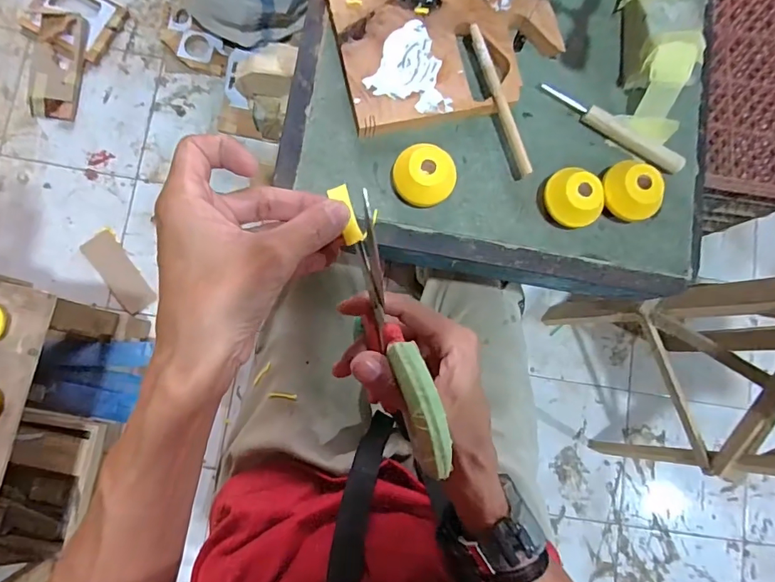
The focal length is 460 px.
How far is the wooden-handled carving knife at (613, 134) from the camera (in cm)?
38.8
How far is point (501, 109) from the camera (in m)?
0.372
